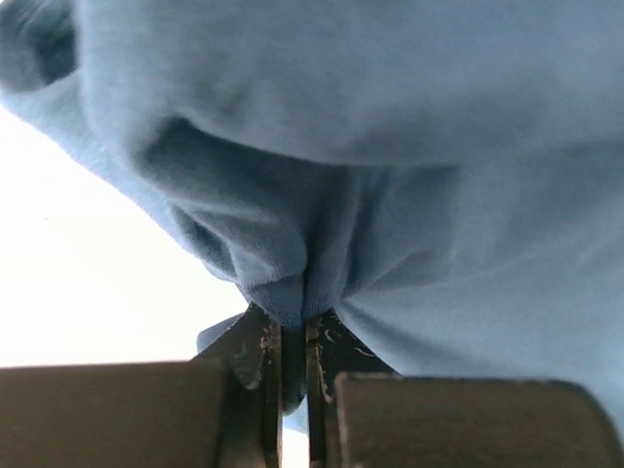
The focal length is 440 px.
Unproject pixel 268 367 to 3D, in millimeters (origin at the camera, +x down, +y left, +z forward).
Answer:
(26, 8, 86)

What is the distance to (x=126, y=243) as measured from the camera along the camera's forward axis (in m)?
0.208

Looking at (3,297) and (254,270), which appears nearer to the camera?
(254,270)

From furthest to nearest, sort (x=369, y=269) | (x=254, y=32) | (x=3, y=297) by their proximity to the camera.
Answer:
(x=3, y=297) → (x=369, y=269) → (x=254, y=32)

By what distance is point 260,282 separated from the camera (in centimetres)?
10.0

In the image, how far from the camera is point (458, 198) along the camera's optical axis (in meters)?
0.130

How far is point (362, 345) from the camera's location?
9.0 cm

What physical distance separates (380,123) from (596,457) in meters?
0.089

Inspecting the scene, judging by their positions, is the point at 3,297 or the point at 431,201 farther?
the point at 3,297

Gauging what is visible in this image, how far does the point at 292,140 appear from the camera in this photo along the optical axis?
10.5 cm

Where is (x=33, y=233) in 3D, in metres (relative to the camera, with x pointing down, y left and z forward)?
(0.000, 0.113, 0.177)

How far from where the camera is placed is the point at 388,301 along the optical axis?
147mm

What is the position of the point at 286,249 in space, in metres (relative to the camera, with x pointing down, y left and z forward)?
(0.003, 0.006, 0.099)

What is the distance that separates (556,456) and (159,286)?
0.217 m

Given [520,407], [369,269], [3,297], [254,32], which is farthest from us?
[3,297]

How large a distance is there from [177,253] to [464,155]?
158 mm

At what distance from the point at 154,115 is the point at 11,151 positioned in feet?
0.353

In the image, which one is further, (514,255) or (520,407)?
(514,255)

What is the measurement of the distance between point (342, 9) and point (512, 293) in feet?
0.354

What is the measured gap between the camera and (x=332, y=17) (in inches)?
3.85

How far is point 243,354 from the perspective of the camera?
0.275ft

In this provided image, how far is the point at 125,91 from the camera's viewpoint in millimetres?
94

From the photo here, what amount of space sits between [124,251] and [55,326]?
43mm
